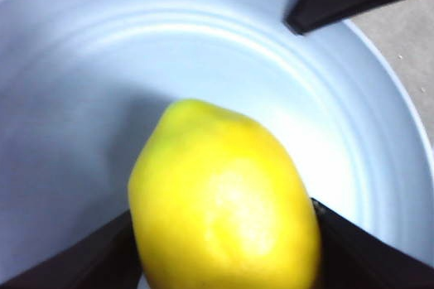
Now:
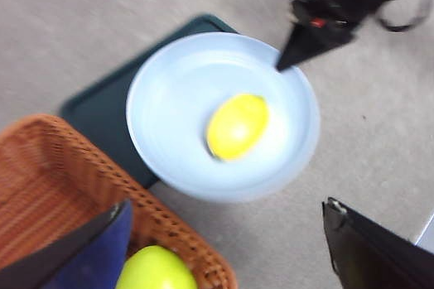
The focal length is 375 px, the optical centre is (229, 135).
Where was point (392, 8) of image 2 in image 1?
out of view
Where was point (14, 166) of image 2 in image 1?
out of view
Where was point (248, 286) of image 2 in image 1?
out of view
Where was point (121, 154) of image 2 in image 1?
out of view
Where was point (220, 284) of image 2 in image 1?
out of view
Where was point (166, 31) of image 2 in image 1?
out of view
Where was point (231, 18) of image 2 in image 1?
out of view
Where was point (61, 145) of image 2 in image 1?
out of view
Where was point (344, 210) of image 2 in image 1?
on the gripper
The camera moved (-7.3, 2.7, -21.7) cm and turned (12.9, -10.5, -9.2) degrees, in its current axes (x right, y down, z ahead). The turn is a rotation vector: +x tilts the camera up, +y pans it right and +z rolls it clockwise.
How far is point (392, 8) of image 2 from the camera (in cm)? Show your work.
In image 1: out of view, so can't triangulate
Depth: about 61.5 cm
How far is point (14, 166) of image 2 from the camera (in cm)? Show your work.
In image 1: out of view, so can't triangulate
Depth: about 41.3 cm
